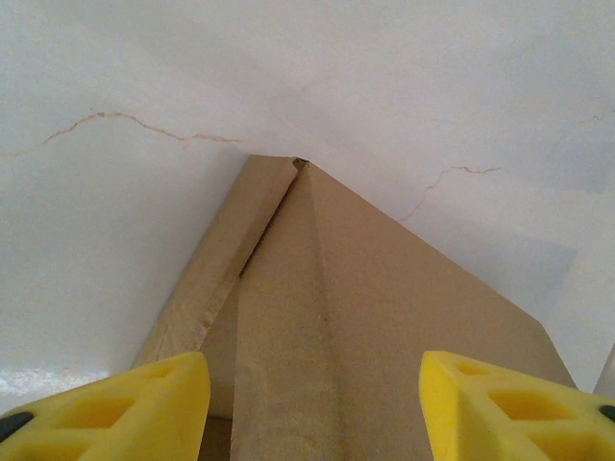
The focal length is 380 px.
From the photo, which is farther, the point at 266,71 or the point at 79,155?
the point at 266,71

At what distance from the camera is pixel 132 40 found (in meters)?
0.17

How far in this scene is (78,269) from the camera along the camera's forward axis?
0.18 m

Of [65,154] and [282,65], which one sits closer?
[65,154]

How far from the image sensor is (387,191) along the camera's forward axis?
26.8 cm

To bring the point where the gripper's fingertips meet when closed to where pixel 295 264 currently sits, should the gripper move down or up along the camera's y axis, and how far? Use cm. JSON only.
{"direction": "up", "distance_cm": 2.1}

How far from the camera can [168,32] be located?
17.8 centimetres

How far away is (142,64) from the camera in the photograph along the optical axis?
0.577ft

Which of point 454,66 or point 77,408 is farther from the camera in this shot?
point 454,66

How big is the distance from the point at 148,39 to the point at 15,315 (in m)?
0.14

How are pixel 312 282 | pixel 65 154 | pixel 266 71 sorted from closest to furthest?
pixel 312 282 → pixel 65 154 → pixel 266 71

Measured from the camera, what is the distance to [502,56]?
0.29 metres

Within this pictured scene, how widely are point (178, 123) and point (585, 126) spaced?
39.2 cm

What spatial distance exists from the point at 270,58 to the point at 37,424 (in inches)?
7.57

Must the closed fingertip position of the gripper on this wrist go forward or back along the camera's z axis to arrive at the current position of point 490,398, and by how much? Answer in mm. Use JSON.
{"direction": "back", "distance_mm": 26}

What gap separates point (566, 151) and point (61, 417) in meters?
0.44

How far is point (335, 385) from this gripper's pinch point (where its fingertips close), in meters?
0.02

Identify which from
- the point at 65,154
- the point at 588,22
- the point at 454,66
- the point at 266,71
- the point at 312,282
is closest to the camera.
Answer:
the point at 312,282

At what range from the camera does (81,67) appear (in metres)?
0.17

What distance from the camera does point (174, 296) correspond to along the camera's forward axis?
205 millimetres

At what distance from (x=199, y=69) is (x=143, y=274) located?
109mm

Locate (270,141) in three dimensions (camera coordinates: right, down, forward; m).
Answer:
(-0.021, -0.051, 0.216)

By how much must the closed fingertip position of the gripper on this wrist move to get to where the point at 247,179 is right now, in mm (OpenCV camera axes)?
(-33, -62, 106)

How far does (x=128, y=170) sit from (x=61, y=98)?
0.04 meters

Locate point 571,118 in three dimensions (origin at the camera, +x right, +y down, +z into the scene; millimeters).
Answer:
(252, -107, 358)

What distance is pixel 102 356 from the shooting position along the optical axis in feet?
0.66

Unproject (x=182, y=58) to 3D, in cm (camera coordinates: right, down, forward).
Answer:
(-6.2, -8.4, 18.3)
